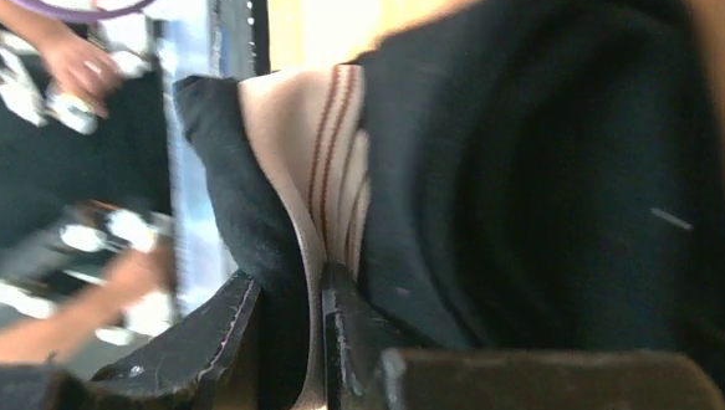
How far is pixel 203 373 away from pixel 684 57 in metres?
0.073

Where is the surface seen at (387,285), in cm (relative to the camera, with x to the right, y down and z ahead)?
(0.5, 1.7, 11.1)

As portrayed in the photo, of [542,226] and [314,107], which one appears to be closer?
[542,226]

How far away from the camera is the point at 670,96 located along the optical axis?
0.213 feet

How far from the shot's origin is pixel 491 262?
8.5cm

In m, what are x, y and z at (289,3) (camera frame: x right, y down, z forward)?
(-0.029, -0.078, 0.204)

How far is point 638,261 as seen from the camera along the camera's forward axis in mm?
70

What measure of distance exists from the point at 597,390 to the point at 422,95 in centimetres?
6.2

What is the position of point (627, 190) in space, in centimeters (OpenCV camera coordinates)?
(3.4, -0.2, 7.1)

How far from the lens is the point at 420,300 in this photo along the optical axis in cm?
9.8

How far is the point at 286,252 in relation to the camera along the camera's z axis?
119 mm

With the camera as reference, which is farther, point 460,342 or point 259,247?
point 259,247

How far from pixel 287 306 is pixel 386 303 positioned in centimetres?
2.4

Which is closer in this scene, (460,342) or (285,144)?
(460,342)

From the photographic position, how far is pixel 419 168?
87mm

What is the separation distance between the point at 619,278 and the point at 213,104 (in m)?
0.095

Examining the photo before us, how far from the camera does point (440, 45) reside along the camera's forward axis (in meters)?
0.086

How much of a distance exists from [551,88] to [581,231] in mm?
21

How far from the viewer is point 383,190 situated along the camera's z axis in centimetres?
11.0

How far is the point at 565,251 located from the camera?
0.080m
